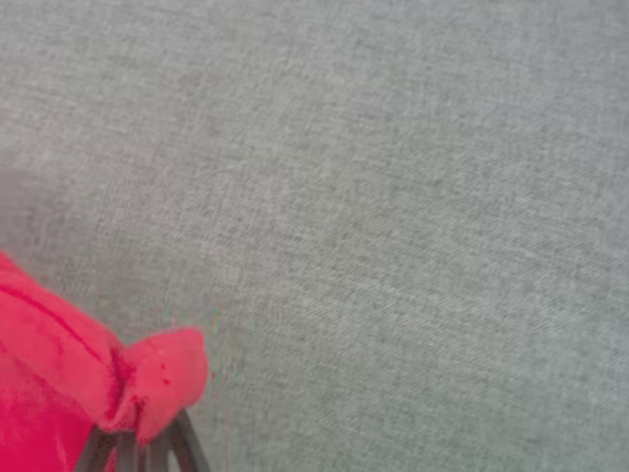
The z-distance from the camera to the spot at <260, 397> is 15.9 centimetres.
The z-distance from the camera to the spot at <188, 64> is 19.3 centimetres.
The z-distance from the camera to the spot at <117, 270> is 16.3 centimetres.
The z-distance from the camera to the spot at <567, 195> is 19.7 centimetres.
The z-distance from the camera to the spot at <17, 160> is 17.0 centimetres.
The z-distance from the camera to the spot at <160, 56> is 19.2 centimetres.
